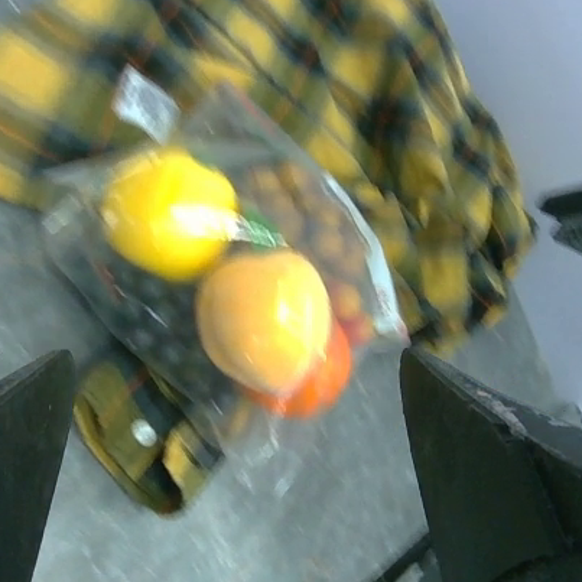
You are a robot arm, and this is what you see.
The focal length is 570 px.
Operator: How wide does the hand have to open to take the white label at (142, 104)?
Robot: around 51 mm
